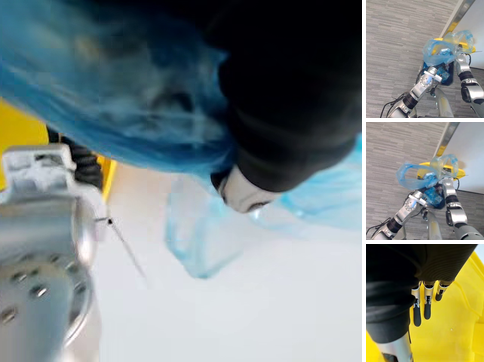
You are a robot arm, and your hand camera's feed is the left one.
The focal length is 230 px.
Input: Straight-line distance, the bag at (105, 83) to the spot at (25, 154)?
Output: 10.4 cm
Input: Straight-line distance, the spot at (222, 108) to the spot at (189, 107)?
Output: 1.3 cm
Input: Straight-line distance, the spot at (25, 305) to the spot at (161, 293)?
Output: 35.1 cm
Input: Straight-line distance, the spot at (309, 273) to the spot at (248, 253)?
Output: 10.6 cm
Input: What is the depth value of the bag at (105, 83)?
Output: 9.6 cm
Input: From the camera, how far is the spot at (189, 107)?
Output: 9.0 cm
